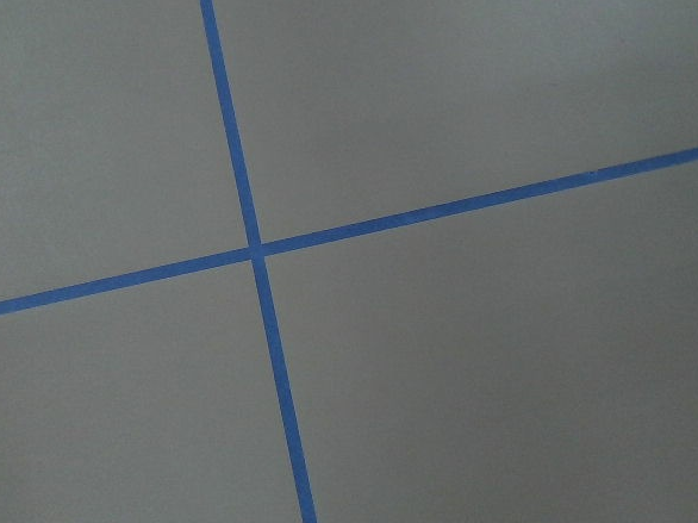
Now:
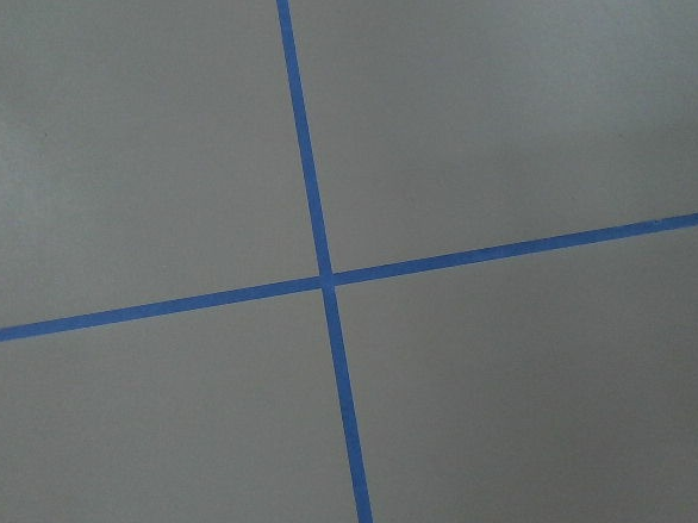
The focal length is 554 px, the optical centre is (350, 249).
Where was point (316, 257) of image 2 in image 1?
[244, 229]
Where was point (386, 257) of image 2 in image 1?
[316, 225]
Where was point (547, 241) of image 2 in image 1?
[479, 198]
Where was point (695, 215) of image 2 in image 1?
[631, 163]
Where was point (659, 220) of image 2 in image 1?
[594, 171]
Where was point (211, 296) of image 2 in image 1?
[139, 273]
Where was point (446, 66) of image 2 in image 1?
[371, 22]
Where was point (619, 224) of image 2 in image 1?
[554, 177]
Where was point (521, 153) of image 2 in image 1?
[451, 109]
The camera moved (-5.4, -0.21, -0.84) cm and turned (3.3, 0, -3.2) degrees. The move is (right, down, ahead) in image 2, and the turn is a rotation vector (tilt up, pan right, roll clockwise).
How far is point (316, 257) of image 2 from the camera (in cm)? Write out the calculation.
In image 1: (244, 229)
Lens distortion: small
With the camera's turn undone = (244, 229) rotated by (-3.3, 0, 3.2) degrees = (244, 255)
Disparity in x = 244 − 316 = -72 px
Pixels from centre = 244 − 350 = -106 px
Depth = (focal length × move right − pixels from centre × move ahead) / disparity = (554 × (-5.4) − (-106) × (-0.84)) / (-72) = (-2991.6 − 89.04) / (-72) = -3080.64 / (-72) = 42.8 cm
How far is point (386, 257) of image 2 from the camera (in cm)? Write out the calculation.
In image 1: (316, 225)
Lens distortion: small
With the camera's turn undone = (316, 225) rotated by (-3.3, 0, 3.2) degrees = (317, 255)
Disparity in x = 317 − 386 = -69 px
Pixels from centre = 317 − 350 = -33 px
Depth = (focal length × move right − pixels from centre × move ahead) / disparity = (554 × (-5.4) − (-33) × (-0.84)) / (-69) = (-2991.6 − 27.72) / (-69) = -3019.32 / (-69) = 43.8 cm
